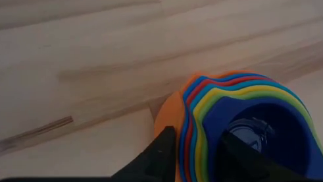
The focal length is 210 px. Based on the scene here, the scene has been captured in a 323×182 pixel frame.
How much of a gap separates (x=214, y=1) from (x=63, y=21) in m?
0.113

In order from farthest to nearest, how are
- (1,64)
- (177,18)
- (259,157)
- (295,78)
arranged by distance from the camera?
(295,78), (177,18), (1,64), (259,157)

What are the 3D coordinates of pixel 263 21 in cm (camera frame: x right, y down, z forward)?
(9.3, -6.2, 18.9)

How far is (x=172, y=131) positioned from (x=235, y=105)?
0.030 m

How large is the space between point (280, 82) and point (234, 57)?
58 mm

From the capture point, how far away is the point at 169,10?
6.36 inches

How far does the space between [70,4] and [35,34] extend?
0.029 meters

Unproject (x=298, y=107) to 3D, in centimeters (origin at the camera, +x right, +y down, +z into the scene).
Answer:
(6.7, 0.8, 9.8)

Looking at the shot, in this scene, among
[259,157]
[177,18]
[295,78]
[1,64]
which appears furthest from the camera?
[295,78]

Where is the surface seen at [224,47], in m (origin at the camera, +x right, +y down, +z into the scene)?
(0.053, -0.037, 0.177)

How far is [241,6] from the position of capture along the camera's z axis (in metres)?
0.182

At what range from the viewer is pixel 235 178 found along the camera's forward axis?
6.7 centimetres

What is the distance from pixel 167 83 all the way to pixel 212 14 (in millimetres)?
69

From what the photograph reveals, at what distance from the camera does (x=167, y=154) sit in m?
0.073

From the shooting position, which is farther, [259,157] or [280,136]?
[280,136]

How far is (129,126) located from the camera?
0.507 ft

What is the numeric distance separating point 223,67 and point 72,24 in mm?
117

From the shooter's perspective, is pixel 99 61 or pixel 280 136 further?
pixel 99 61

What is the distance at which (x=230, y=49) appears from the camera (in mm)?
179

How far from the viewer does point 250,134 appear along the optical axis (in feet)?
0.374

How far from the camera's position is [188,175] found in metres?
0.088

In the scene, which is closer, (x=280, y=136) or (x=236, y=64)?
(x=280, y=136)

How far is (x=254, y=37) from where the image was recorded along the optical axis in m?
0.187
